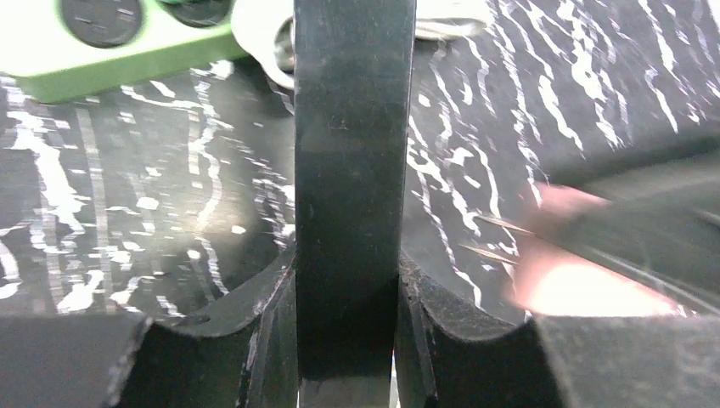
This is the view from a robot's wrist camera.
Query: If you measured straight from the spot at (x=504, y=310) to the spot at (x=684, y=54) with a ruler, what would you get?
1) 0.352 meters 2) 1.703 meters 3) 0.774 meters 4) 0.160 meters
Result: 1
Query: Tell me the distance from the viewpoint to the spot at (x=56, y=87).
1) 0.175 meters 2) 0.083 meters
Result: 1
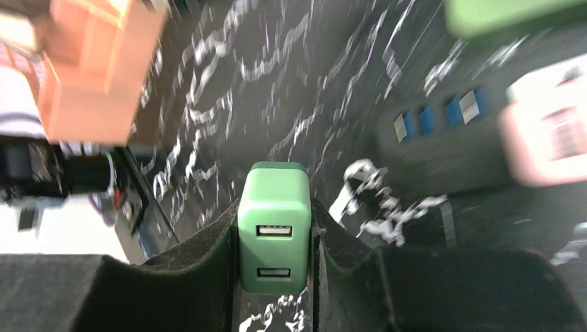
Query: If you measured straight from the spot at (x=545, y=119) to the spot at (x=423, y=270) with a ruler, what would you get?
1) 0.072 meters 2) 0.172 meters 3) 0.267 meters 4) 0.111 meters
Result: 4
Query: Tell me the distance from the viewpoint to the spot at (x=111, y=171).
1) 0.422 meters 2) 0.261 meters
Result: 1
